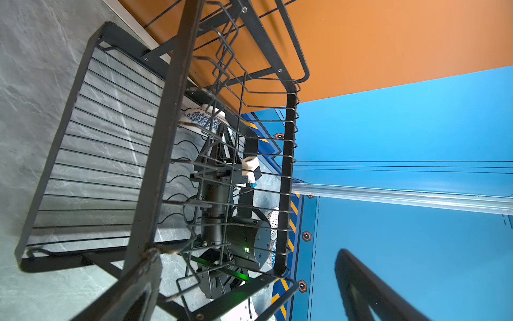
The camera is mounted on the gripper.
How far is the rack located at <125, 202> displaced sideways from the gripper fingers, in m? 0.21 to the left
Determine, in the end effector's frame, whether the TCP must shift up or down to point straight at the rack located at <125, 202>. down
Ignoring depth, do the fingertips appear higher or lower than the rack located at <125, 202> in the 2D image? lower
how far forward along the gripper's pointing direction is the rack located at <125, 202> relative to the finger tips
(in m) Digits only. 0.18
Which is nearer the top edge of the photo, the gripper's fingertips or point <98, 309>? the gripper's fingertips
